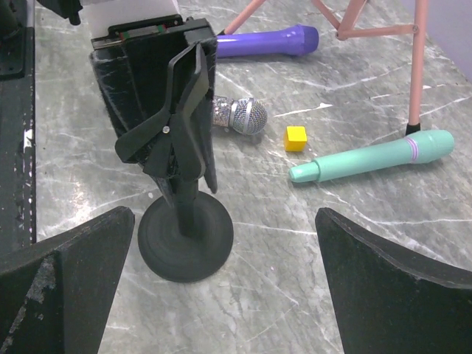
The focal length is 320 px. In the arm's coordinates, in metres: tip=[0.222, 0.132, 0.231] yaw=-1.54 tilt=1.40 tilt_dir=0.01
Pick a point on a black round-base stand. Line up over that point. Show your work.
Black round-base stand: at (184, 258)
Going straight down, the gripper lands at: (211, 298)
Gap right in the image: about -0.032 m
Gap up in the image: about 0.040 m
Image right, in the arm's axes = (cos(yaw), sin(yaw)) = (cos(-1.54), sin(-1.54)) = (0.031, -1.000)
Image up, in the arm's axes = (-sin(yaw), cos(yaw)) = (1.000, 0.031)
Move = gap right * image right + gap up * image up = -0.032 * (0.031, -1.000) + 0.040 * (1.000, 0.031) = (0.039, 0.033) m
Target = tip + move = (0.222, 0.132) + (0.039, 0.033) = (0.261, 0.165) m
Distance to move = sqrt(0.039^2 + 0.033^2) = 0.051 m
Lined up before moving (within 0.02 m)? 0.051 >= 0.02, so no
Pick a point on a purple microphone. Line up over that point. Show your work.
Purple microphone: at (294, 40)
Going straight down, the gripper lands at: (211, 298)
Gap right in the image: about 0.119 m
Gap up in the image: about 0.387 m
Image right, in the arm's axes = (cos(yaw), sin(yaw)) = (cos(-1.54), sin(-1.54)) = (0.031, -1.000)
Image up, in the arm's axes = (-sin(yaw), cos(yaw)) = (1.000, 0.031)
Move = gap right * image right + gap up * image up = 0.119 * (0.031, -1.000) + 0.387 * (1.000, 0.031) = (0.391, -0.107) m
Target = tip + move = (0.222, 0.132) + (0.391, -0.107) = (0.613, 0.025) m
Distance to move = sqrt(0.391^2 + (-0.107)^2) = 0.405 m
Lined up before moving (within 0.02 m)? 0.405 >= 0.02, so no
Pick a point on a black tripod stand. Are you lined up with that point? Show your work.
Black tripod stand: at (175, 166)
Going straight down, the gripper lands at: (211, 298)
Gap right in the image: about -0.029 m
Gap up in the image: about 0.045 m
Image right, in the arm's axes = (cos(yaw), sin(yaw)) = (cos(-1.54), sin(-1.54)) = (0.031, -1.000)
Image up, in the arm's axes = (-sin(yaw), cos(yaw)) = (1.000, 0.031)
Move = gap right * image right + gap up * image up = -0.029 * (0.031, -1.000) + 0.045 * (1.000, 0.031) = (0.044, 0.030) m
Target = tip + move = (0.222, 0.132) + (0.044, 0.030) = (0.266, 0.162) m
Distance to move = sqrt(0.044^2 + 0.030^2) = 0.053 m
Lined up (within 0.02 m)? 0.053 >= 0.02, so no
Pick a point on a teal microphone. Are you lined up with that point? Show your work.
Teal microphone: at (425, 145)
Going straight down, the gripper lands at: (211, 298)
Gap right in the image: about 0.279 m
Gap up in the image: about 0.190 m
Image right, in the arm's axes = (cos(yaw), sin(yaw)) = (cos(-1.54), sin(-1.54)) = (0.031, -1.000)
Image up, in the arm's axes = (-sin(yaw), cos(yaw)) = (1.000, 0.031)
Move = gap right * image right + gap up * image up = 0.279 * (0.031, -1.000) + 0.190 * (1.000, 0.031) = (0.199, -0.273) m
Target = tip + move = (0.222, 0.132) + (0.199, -0.273) = (0.421, -0.141) m
Distance to move = sqrt(0.199^2 + (-0.273)^2) = 0.338 m
Lined up (within 0.02 m)? 0.338 >= 0.02, so no
